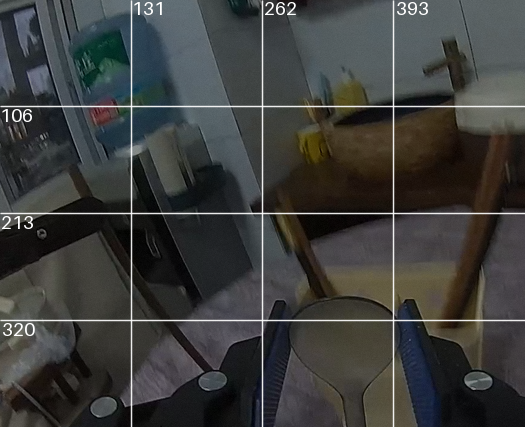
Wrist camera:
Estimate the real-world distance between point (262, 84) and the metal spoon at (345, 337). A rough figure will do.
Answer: ~111 centimetres
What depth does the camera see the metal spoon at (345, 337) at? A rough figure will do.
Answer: ~11 centimetres
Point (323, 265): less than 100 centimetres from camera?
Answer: Yes
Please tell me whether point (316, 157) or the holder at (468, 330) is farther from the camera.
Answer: Point (316, 157)
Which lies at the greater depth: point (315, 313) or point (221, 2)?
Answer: Point (221, 2)
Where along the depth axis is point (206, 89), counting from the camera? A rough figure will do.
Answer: ~106 centimetres
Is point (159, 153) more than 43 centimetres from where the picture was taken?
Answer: Yes
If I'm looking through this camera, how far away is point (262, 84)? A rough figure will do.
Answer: ~113 centimetres
